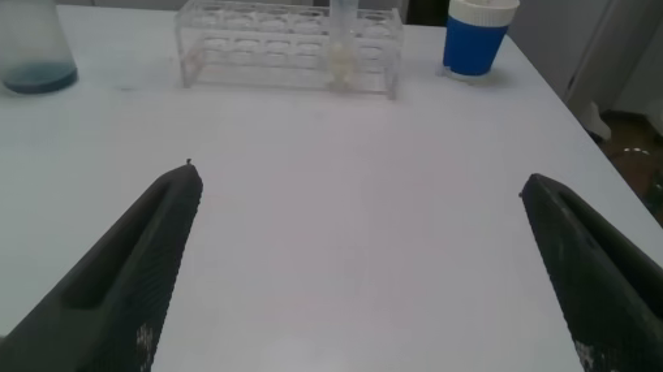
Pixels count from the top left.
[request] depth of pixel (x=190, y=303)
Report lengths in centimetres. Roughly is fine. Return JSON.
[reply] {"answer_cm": 26}
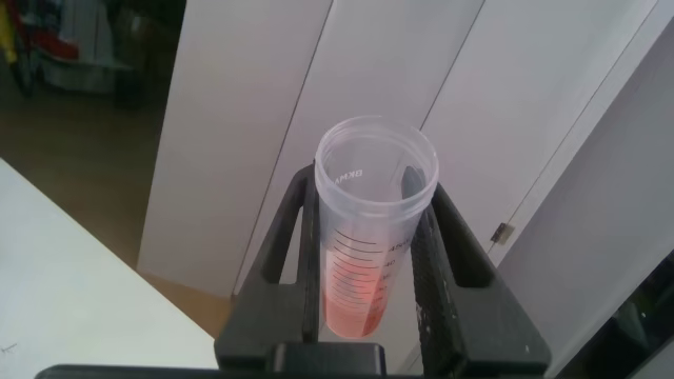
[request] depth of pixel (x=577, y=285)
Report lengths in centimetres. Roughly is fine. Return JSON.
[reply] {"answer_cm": 76}
